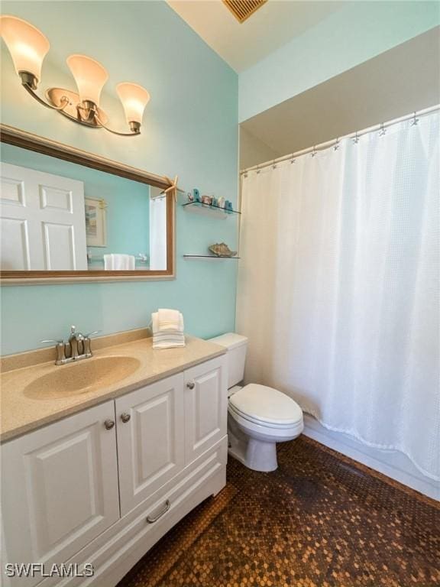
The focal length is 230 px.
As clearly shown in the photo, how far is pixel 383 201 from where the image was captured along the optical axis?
4.20ft

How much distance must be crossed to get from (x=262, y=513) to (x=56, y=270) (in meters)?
1.61

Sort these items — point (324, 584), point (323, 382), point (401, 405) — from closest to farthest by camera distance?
point (324, 584) < point (401, 405) < point (323, 382)

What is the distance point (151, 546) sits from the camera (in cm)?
101

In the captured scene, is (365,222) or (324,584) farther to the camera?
(365,222)

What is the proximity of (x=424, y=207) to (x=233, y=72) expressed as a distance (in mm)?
1688

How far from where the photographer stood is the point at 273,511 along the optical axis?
1222 millimetres

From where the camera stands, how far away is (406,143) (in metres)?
1.20

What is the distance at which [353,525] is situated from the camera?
45.8 inches

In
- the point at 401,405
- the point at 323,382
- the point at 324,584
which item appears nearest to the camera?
the point at 324,584

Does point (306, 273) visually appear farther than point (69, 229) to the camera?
Yes

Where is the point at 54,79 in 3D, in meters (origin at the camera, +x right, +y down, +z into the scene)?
(-0.72, -0.93, 0.98)

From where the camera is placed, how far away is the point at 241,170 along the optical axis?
1.90 m

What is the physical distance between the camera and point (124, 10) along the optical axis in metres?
1.18

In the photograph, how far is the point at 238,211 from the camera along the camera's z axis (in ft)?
6.27

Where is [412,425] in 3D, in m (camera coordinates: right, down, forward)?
(1.08, 0.74, 1.27)

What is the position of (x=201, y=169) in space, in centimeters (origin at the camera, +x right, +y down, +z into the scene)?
(-13, -88, 160)

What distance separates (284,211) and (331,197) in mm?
329

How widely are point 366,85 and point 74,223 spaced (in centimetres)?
193

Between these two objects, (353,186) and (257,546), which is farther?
(353,186)

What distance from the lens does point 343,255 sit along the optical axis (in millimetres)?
1437

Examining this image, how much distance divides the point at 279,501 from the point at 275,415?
46cm

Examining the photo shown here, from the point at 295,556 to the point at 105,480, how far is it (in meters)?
0.94
